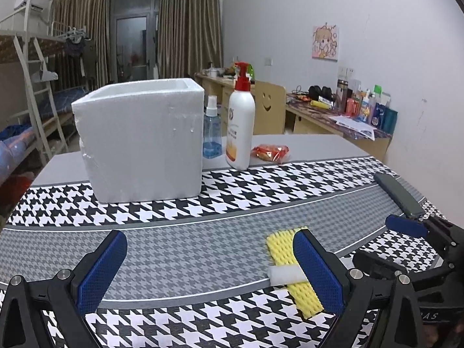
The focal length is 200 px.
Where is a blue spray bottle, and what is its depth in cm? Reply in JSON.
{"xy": [212, 134], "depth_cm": 40.2}
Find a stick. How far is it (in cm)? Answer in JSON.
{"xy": [285, 275], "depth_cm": 17.0}
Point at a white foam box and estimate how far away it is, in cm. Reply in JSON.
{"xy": [143, 138], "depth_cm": 24.1}
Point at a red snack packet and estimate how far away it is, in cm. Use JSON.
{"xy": [271, 152], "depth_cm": 40.9}
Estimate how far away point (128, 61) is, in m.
3.115
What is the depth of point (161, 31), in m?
2.859
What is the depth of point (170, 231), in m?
0.247
